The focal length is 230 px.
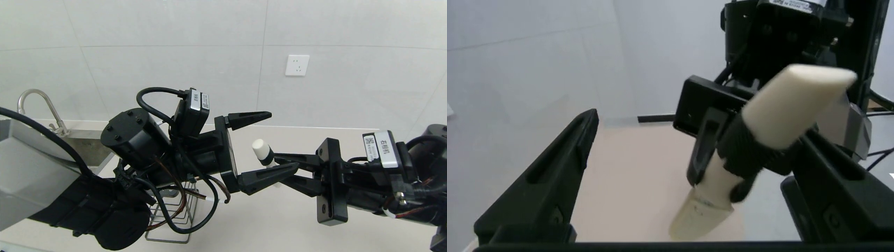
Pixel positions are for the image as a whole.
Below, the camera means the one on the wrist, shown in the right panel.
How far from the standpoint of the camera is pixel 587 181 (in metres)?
0.677

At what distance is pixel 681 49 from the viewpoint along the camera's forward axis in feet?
4.459

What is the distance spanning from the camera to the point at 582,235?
1.629ft

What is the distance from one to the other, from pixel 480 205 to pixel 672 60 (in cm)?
114.6

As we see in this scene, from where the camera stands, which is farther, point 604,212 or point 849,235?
point 604,212

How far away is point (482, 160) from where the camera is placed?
521mm

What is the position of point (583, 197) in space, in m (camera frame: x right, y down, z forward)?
(-0.228, 0.183, 0.614)

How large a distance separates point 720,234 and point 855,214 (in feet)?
1.400

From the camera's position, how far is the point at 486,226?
0.064 meters

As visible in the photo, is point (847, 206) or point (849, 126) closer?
point (847, 206)

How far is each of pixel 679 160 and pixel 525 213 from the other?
66.2 centimetres

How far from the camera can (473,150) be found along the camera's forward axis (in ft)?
1.648

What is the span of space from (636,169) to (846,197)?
0.658 metres

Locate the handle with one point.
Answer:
(775, 119)

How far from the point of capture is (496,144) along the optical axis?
556 millimetres

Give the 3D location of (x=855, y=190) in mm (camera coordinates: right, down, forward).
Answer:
(64, 21, 77)

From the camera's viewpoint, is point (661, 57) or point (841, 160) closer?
point (841, 160)

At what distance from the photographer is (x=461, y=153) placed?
478mm
